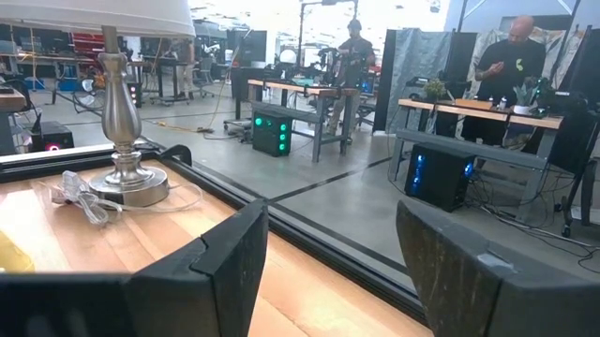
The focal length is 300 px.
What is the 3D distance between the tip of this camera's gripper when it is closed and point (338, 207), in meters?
2.509

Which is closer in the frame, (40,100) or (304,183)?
(304,183)

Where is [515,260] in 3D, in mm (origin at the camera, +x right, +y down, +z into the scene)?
(44, 19, 61)

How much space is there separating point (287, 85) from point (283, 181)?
1.145 m

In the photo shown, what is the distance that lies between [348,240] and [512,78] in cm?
198.5

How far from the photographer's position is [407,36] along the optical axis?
3.792 meters

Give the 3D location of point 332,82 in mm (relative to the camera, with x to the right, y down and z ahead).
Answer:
(365, -1028, 3581)

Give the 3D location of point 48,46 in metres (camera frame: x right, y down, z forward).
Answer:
(-3.526, -1.721, 4.177)

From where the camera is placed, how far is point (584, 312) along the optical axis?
0.039 m

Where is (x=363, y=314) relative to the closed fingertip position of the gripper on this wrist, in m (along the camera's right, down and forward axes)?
(0.055, 0.134, 0.210)

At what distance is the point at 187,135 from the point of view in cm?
437.6

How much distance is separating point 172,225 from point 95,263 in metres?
0.117

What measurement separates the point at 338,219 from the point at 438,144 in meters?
1.201

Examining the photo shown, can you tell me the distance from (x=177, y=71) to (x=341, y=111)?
3004mm

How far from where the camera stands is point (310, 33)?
14.621ft

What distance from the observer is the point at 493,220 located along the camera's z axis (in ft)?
8.310

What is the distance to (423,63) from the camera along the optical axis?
3.735 meters

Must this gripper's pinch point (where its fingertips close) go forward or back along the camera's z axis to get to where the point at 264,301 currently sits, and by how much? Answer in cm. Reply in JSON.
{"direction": "forward", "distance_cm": 21.6}

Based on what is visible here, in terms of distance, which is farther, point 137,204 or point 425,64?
point 425,64

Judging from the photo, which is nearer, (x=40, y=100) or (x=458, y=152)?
(x=458, y=152)

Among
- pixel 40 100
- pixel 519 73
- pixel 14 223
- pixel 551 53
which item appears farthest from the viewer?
pixel 40 100

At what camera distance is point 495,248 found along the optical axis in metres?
0.067

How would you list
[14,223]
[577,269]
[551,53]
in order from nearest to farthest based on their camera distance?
[14,223]
[577,269]
[551,53]

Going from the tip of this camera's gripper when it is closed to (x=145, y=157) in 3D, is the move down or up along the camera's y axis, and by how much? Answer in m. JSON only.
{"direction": "up", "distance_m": 0.048}

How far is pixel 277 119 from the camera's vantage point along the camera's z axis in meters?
3.719

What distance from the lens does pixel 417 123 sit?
3197mm

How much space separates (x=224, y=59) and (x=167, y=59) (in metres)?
0.932
